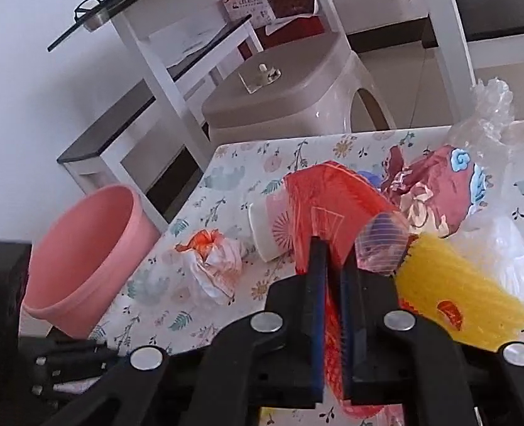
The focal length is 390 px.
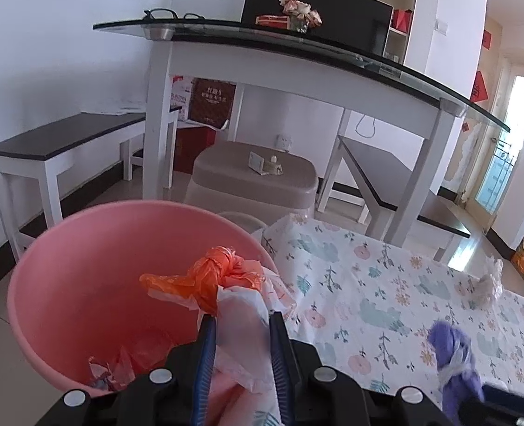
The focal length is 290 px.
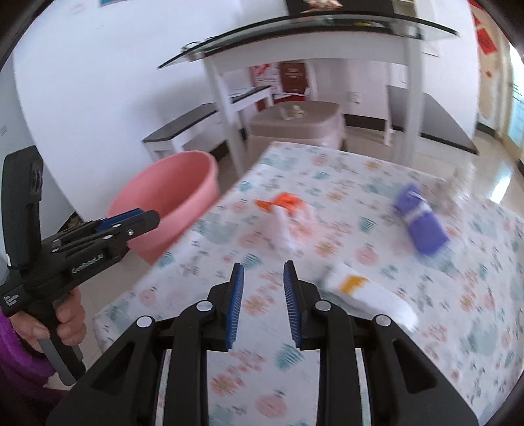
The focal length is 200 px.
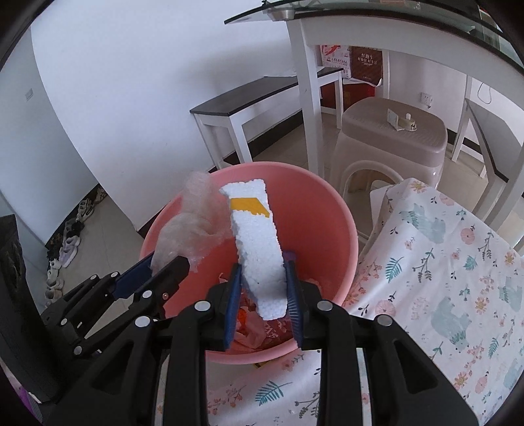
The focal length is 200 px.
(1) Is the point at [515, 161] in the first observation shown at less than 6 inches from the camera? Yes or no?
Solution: no
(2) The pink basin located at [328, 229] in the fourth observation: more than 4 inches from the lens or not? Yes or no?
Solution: yes
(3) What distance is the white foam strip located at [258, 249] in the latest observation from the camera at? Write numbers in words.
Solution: five inches
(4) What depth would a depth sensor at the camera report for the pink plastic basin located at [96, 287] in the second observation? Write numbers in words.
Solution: eleven inches
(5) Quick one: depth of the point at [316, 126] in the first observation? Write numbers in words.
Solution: twenty-five inches
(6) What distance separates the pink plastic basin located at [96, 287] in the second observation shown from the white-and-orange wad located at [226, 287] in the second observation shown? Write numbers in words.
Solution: nine inches
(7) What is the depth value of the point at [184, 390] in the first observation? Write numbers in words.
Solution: three inches
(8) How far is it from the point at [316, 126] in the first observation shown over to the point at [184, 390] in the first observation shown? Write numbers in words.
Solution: twenty-four inches
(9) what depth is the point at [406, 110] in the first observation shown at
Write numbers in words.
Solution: fifty inches
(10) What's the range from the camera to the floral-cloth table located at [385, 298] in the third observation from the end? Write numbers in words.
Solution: twelve inches
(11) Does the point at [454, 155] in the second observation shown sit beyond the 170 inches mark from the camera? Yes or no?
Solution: no
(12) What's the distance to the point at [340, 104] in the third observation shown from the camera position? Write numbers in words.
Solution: fifty-six inches
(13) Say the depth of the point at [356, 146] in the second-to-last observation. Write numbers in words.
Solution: fifty-one inches
